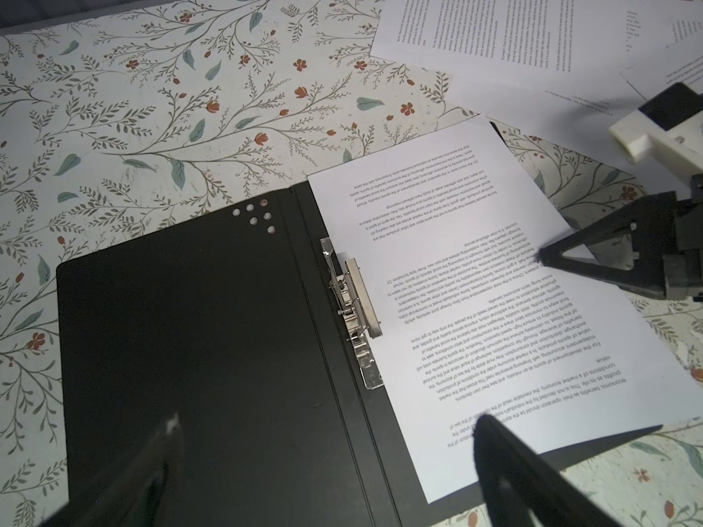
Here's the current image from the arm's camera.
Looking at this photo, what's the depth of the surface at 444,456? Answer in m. 0.253
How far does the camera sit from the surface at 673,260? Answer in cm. 21.0
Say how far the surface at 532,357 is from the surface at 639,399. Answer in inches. 3.5
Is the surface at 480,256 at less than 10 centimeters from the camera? nope
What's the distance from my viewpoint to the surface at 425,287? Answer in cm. 29.0
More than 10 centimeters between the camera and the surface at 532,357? yep
